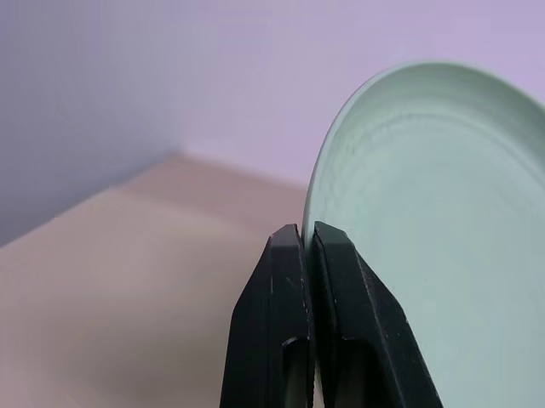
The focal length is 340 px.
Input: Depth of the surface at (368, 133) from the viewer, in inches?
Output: 5.2 inches
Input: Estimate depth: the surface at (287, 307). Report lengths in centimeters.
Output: 6.3 centimeters
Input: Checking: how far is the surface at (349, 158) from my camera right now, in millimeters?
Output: 125 millimeters
